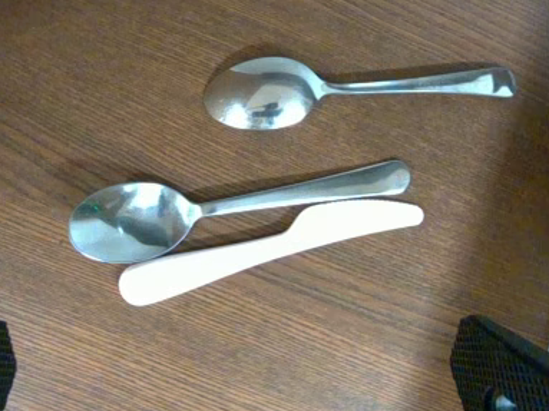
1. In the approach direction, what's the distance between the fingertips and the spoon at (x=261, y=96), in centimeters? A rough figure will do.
roughly 19 cm
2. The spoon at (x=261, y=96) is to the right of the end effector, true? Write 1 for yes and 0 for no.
1
